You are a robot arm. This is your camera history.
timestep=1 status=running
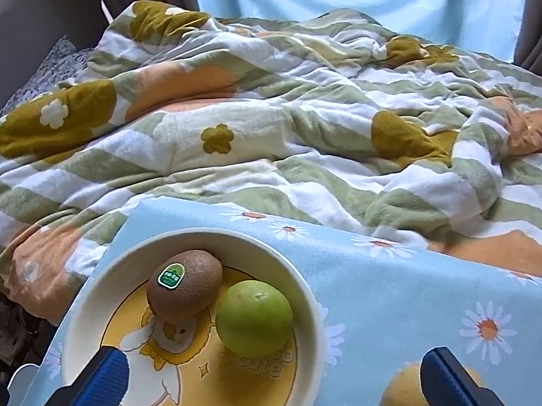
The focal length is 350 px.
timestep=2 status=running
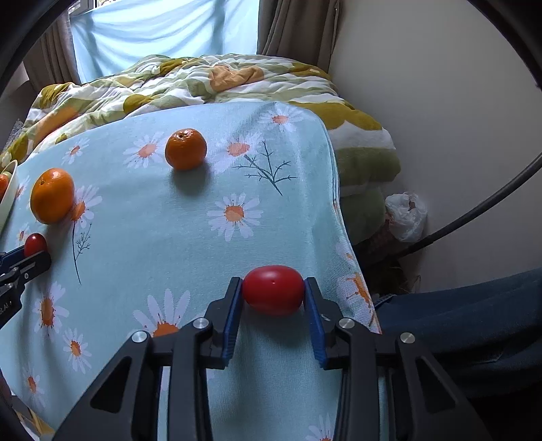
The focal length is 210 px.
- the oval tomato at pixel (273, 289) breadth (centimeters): 3.4
